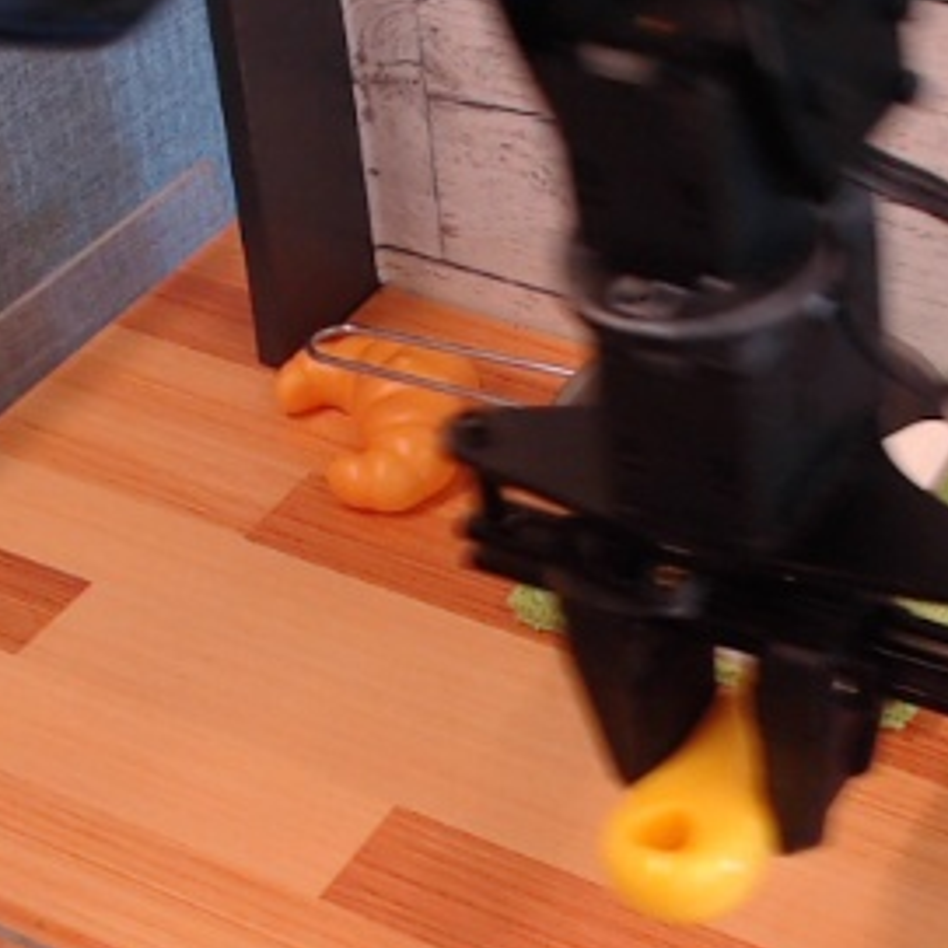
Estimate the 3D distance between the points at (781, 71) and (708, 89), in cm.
1.0
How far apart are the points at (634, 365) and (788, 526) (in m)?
0.037
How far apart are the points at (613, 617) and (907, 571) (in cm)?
5.4
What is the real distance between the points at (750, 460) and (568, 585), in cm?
4.9
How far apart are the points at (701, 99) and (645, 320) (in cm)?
3.2
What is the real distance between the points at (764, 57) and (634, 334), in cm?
4.1
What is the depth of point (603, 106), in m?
0.287
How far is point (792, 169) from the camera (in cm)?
29.4
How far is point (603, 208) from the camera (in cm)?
29.9
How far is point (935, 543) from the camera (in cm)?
32.7
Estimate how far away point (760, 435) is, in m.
0.316
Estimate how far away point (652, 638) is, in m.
0.366
